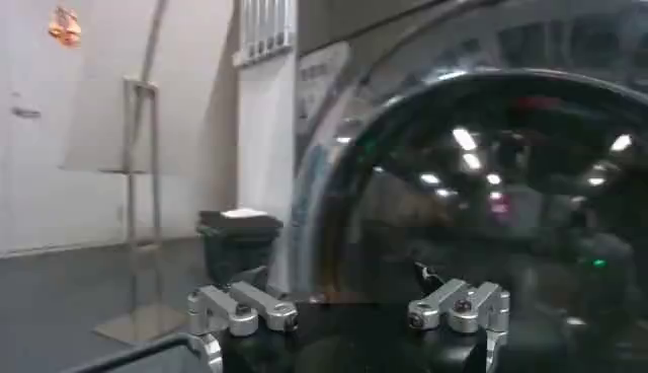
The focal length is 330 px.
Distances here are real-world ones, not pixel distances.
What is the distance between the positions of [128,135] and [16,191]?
1.831 m

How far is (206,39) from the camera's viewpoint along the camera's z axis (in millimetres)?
1482

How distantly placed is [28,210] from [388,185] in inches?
121.71

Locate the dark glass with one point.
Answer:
(486, 181)

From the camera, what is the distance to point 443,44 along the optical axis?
0.331 meters

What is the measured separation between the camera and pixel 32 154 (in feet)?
8.035

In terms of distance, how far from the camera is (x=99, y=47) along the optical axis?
45.68 inches

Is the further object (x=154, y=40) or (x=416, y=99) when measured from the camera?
(x=154, y=40)

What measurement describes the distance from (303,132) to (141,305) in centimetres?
159.1

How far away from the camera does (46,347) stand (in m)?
1.248

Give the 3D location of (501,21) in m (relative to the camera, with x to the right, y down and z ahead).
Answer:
(0.157, -0.152, 0.293)

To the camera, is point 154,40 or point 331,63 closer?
point 331,63

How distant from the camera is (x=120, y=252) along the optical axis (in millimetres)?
2721

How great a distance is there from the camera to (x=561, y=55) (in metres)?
0.264

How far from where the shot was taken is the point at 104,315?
1.535 meters

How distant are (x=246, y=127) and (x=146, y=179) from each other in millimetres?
1334

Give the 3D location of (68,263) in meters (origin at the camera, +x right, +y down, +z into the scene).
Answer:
(-1.882, 0.521, 2.377)
